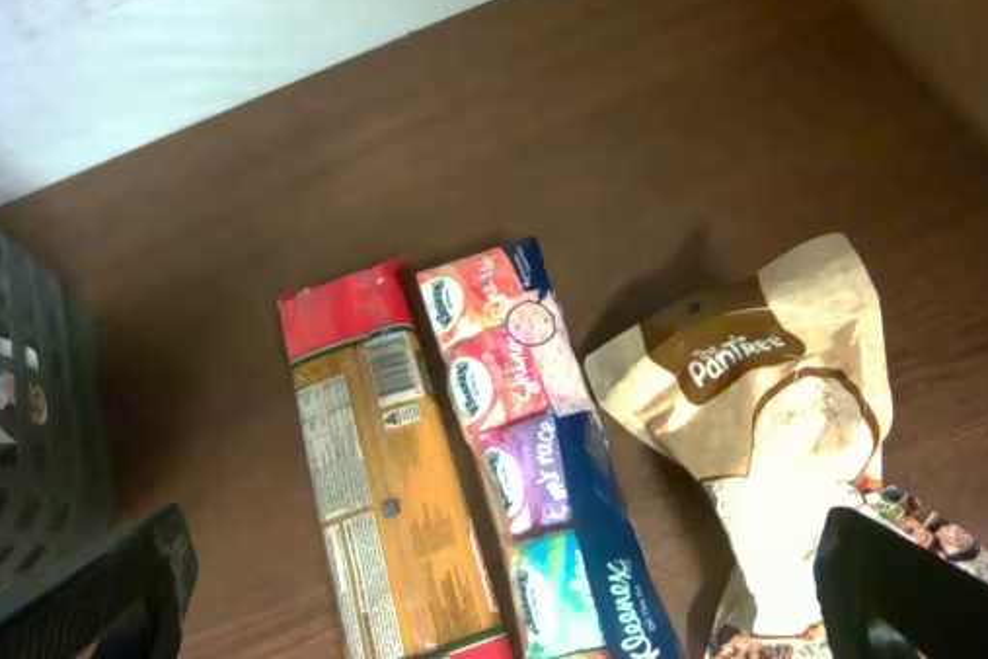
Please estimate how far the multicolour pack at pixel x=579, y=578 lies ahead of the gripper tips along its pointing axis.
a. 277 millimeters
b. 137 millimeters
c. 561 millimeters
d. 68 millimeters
b
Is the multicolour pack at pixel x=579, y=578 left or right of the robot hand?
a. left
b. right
b
